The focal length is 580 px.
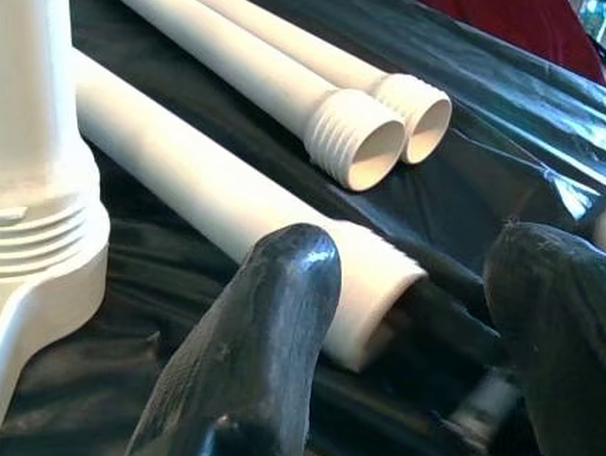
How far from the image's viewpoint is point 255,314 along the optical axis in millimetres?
70

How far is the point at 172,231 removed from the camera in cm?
25.0

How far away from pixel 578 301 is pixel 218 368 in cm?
4.5

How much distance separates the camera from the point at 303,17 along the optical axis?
1.599ft

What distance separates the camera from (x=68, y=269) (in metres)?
0.194

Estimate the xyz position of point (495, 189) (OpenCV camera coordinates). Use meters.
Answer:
(0.120, -0.024, 0.339)

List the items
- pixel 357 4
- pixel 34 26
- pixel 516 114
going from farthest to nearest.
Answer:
pixel 357 4 > pixel 516 114 > pixel 34 26

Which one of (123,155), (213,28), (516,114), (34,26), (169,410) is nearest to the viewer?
(169,410)

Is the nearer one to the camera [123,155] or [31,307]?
[31,307]

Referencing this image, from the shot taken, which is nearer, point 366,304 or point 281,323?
point 281,323

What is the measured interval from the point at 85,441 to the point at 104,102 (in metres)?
0.145

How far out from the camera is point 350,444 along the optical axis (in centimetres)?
19.0

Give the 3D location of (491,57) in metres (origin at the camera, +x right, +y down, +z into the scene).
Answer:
(0.185, -0.167, 0.530)

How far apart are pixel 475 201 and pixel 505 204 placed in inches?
0.77

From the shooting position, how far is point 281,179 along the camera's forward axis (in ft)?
0.965

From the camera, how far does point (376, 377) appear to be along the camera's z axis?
0.204 metres

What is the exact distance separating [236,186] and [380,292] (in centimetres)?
7.3

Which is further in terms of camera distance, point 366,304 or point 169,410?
point 366,304

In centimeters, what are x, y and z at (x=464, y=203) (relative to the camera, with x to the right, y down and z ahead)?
(9.5, -1.4, 32.1)

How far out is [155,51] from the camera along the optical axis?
0.367 m

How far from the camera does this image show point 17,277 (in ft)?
0.612

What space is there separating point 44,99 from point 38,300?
0.065 metres

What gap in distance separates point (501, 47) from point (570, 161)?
0.704 ft
